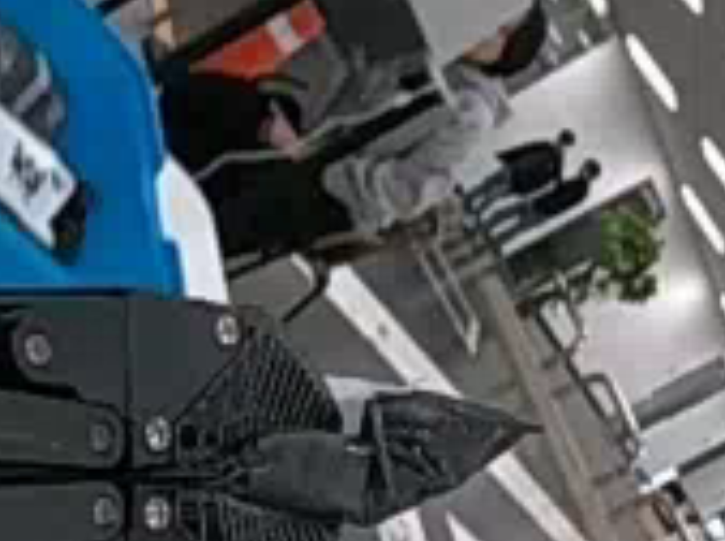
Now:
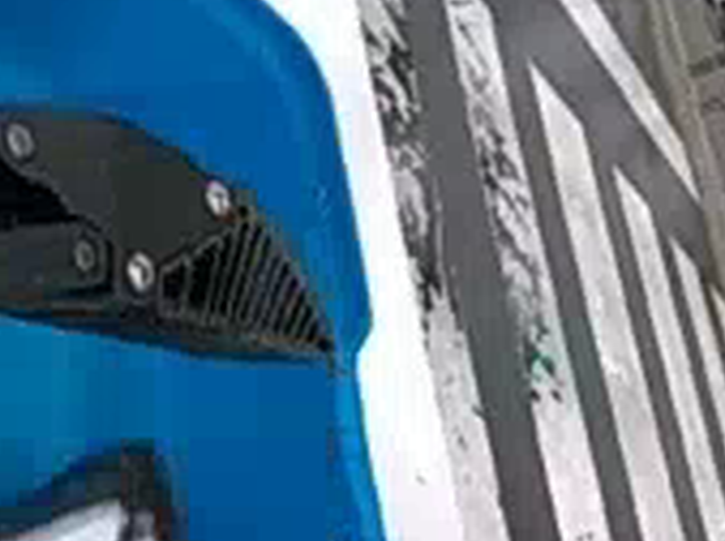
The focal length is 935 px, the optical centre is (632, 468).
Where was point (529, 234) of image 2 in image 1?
out of view
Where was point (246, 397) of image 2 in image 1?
out of view
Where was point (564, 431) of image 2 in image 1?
out of view
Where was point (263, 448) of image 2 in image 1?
out of view
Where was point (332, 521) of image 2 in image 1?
out of view
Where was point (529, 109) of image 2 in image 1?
out of view
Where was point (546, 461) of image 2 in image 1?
out of view
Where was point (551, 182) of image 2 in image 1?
out of view
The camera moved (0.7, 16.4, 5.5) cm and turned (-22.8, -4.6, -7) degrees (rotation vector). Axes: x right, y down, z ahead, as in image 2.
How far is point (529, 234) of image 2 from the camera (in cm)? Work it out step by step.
In image 1: out of view, so can't triangulate
Depth: about 312.6 cm
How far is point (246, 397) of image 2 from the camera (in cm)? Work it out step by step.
In image 1: out of view, so can't triangulate
Depth: about 32.0 cm
